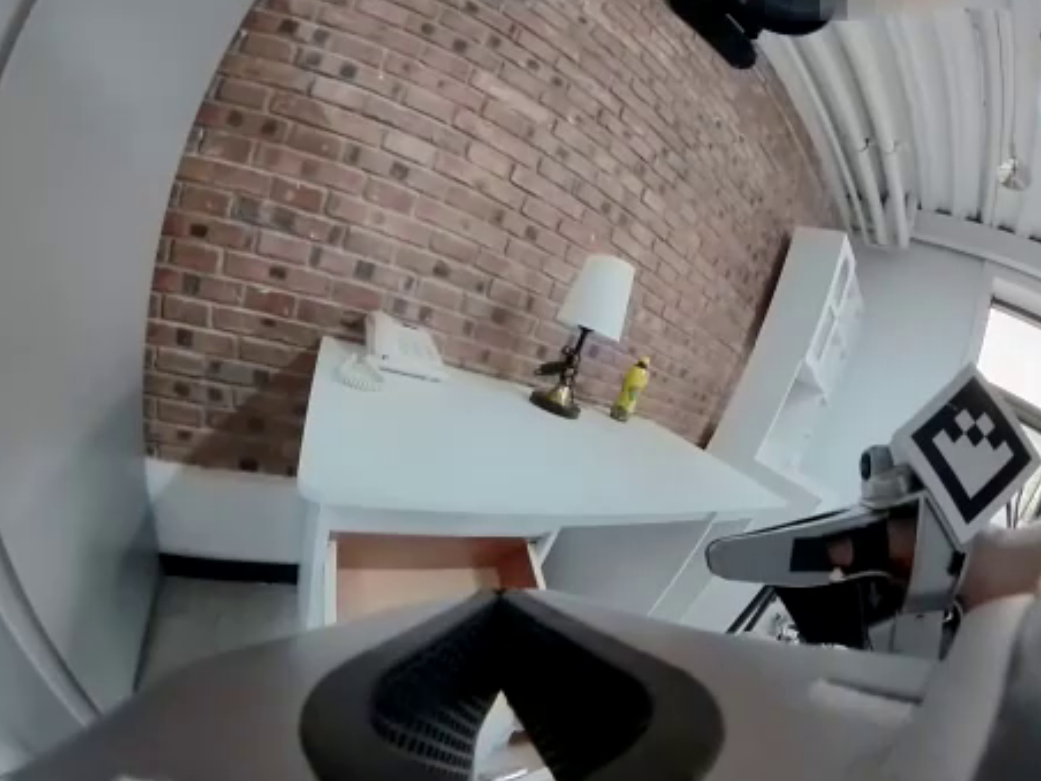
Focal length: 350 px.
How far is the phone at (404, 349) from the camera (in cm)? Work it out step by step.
Real size: about 16.8 cm
Endpoints: (367, 334), (443, 366)
Size in pixels = sqrt((443 - 367)^2 + (366 - 334)^2) = 82 px
Distance = focal length * real size / size in pixels = 350 * 16.8 / 82 = 71.7 cm
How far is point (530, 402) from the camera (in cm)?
85.4
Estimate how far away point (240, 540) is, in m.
0.796
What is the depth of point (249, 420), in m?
0.727
